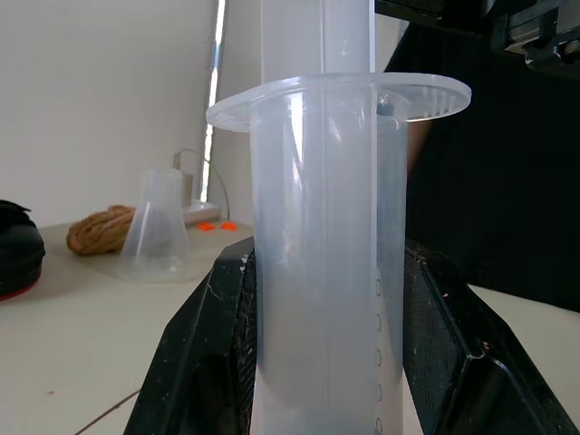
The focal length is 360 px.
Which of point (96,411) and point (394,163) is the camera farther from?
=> Point (96,411).
